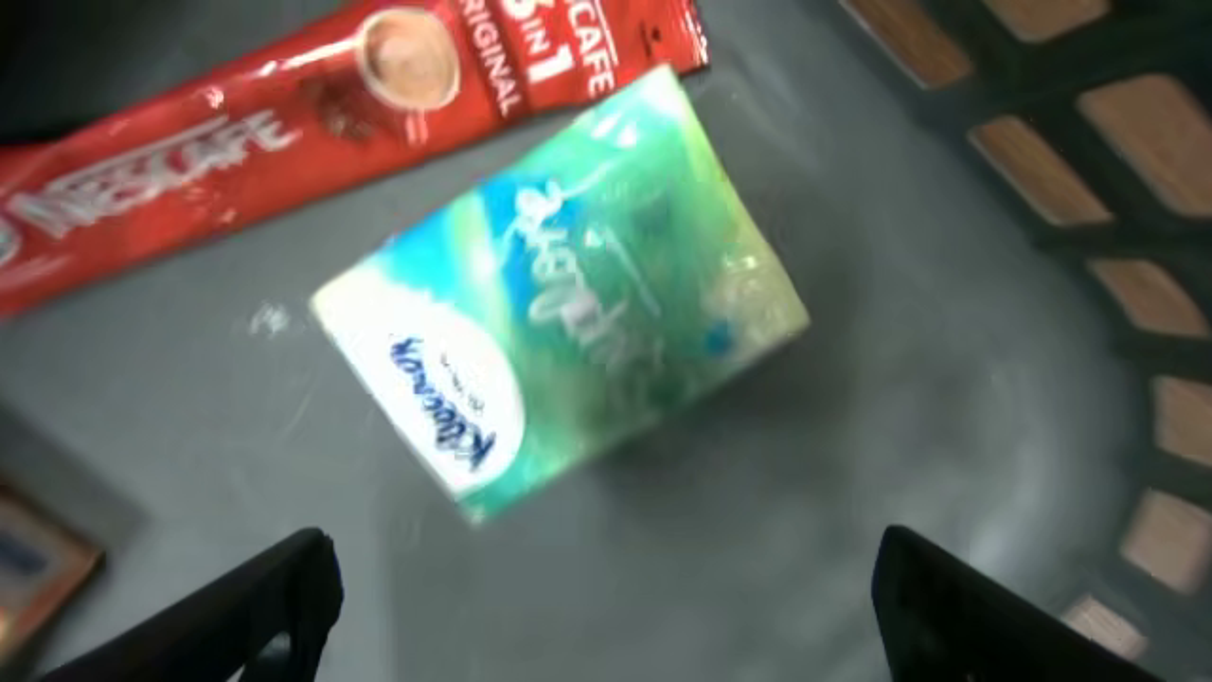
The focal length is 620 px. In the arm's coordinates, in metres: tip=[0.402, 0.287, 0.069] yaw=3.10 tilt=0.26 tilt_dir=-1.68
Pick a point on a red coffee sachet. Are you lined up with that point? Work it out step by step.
Red coffee sachet: at (285, 114)
Where the gripper would land: (598, 455)
Offset right in the image ≈ -0.057 m
Offset up in the image ≈ 0.070 m
Image right, in the arm's axes = (cos(yaw), sin(yaw)) = (cos(3.10), sin(3.10)) = (-0.999, 0.042)
Image up, in the arm's axes = (-sin(yaw), cos(yaw)) = (-0.042, -0.999)
Move = offset right × image right + offset up × image up = -0.057 × (-0.999, 0.042) + 0.070 × (-0.042, -0.999) = (0.054, -0.072) m
New position = tip + move = (0.402, 0.287) + (0.054, -0.072) = (0.456, 0.215) m
Length of the move = √(0.054² + (-0.072)²) = 0.090 m
Lined up (within 0.02 m)? 0.090 ≥ 0.02, so no
